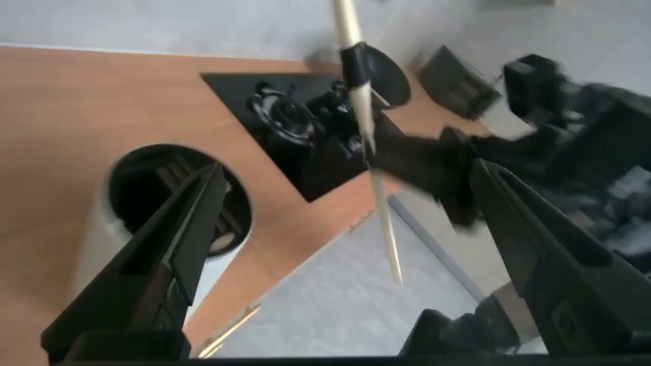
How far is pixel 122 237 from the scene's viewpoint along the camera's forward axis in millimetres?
251

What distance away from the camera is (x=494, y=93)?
5.745ft

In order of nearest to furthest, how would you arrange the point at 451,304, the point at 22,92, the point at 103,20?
the point at 22,92, the point at 103,20, the point at 451,304

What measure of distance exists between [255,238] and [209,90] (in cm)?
40.5

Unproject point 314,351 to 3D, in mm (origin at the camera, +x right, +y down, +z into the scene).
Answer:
(-36, 715, 1419)

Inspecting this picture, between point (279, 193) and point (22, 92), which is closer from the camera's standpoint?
point (22, 92)

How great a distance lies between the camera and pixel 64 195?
446mm

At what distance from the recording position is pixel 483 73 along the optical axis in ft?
6.31

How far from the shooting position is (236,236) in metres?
0.32

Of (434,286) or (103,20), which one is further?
(434,286)

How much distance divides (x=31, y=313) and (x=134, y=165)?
0.22 metres

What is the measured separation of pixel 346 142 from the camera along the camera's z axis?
3.266ft

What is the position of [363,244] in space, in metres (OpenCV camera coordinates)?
(0.248, 0.360, 2.032)

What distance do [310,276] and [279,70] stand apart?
3.359ft

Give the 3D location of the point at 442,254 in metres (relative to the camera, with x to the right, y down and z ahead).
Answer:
(0.826, 0.475, 2.272)

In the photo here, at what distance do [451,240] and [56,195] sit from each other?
215.9 centimetres

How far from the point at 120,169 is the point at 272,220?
373mm

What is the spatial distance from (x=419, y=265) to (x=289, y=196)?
1.80 metres

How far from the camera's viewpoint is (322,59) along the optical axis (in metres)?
1.26

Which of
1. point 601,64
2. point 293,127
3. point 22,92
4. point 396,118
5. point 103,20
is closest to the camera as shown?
point 22,92

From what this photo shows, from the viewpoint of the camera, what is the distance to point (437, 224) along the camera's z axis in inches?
87.18

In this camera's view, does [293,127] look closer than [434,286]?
Yes

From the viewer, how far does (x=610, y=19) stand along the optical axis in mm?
1585
